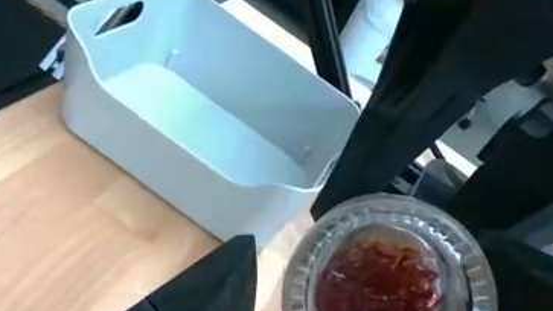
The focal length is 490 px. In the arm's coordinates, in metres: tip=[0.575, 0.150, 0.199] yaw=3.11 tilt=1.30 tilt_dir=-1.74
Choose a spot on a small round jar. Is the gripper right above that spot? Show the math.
Small round jar: pixel (389, 285)
Where the gripper would land: below the picture
Error right in the picture ~ 0.001 m
Error up in the picture ~ -0.014 m, after correcting for the viewing angle (in raw pixels, the point is above the landing spot)
Picture right, in the arm's axes = (cos(yaw), sin(yaw)) = (cos(3.11), sin(3.11)) = (-1.000, 0.032)
Picture up, in the arm's axes = (-sin(yaw), cos(yaw)) = (-0.032, -1.000)
Move = error right * picture right + error up * picture up = 0.001 * (-1.000, 0.032) + (-0.014) * (-0.032, -1.000) = (-0.001, 0.014) m
New position = tip + move = (0.575, 0.150) + (-0.001, 0.014) = (0.574, 0.164) m
Length of the move = sqrt((-0.001)**2 + 0.014**2) = 0.014 m
Lined up (within 0.02 m)? 0.014 < 0.02, so yes
